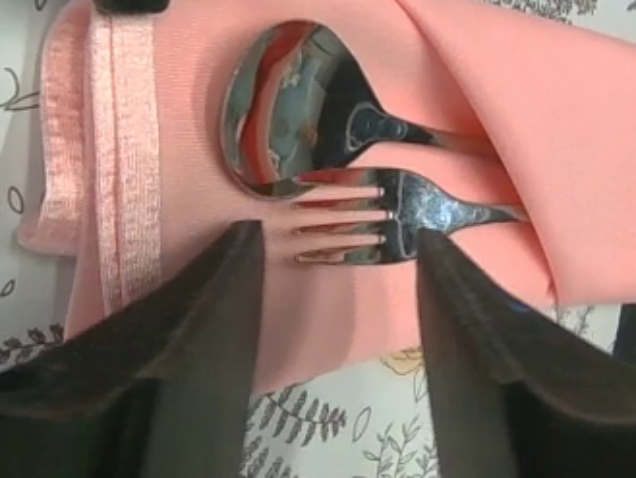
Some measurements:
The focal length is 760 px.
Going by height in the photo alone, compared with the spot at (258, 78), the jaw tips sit lower.
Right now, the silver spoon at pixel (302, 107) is 2.8cm from the gripper tips.
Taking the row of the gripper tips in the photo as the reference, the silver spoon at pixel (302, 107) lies above it.
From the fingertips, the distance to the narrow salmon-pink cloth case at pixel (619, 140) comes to 10.7cm.
